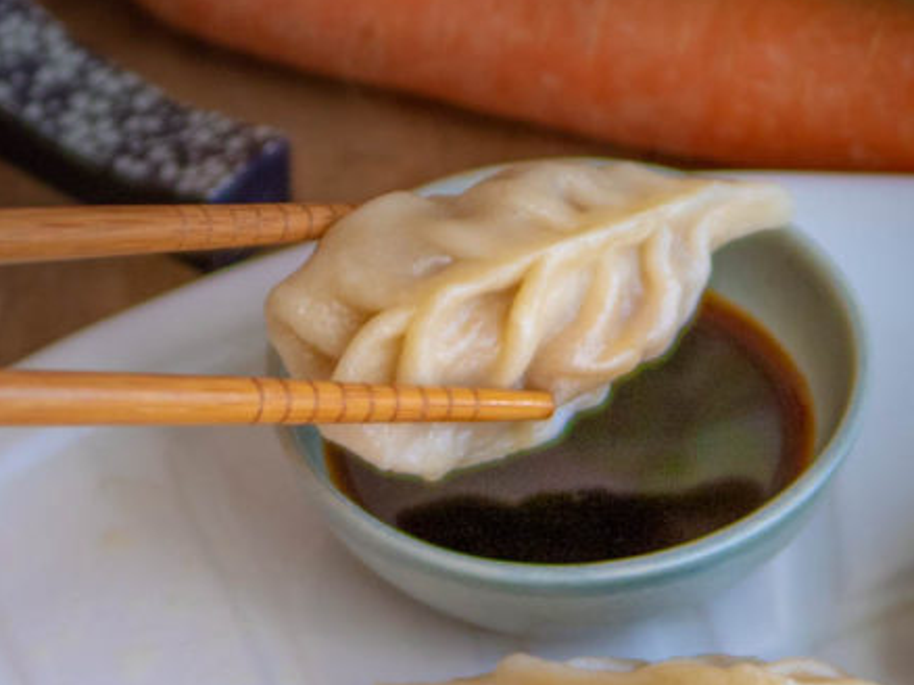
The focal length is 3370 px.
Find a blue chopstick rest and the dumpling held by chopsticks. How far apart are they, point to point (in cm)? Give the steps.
Blue chopstick rest: pixel (88, 115), depth ≈ 58.6 cm
Dumpling held by chopsticks: pixel (508, 295), depth ≈ 47.1 cm
Gap in the image plane ≈ 7.3 cm
Depth gap = 58.6 - 47.1 = 11.5 cm
Straight-line distance = √(gap in the image plane² + depth gap²) = √(7.3² + 11.5²) = 13.6 cm
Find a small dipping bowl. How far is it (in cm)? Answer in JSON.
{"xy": [654, 575], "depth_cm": 45.1}
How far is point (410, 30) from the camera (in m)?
0.607
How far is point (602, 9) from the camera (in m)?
0.593
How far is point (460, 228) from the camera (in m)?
0.475
